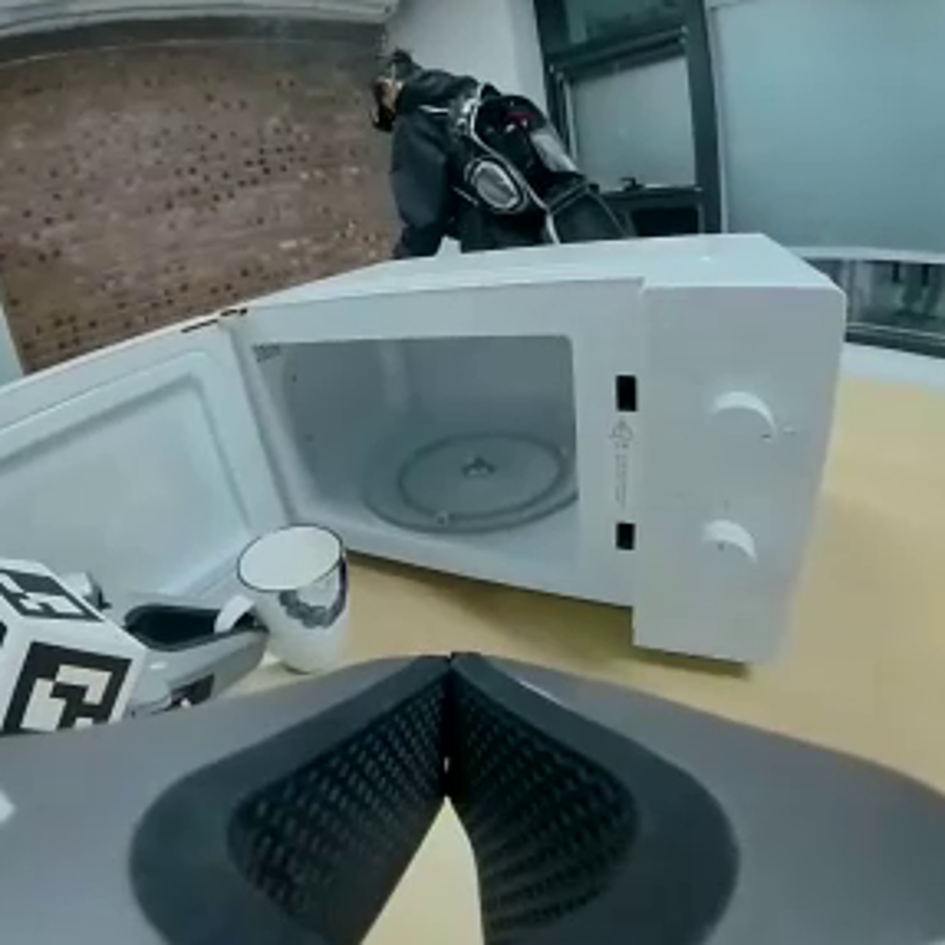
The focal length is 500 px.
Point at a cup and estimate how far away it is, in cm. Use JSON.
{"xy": [311, 607], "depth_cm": 32.3}
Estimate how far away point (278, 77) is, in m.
2.622
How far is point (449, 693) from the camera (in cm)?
9.8
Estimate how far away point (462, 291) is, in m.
0.305
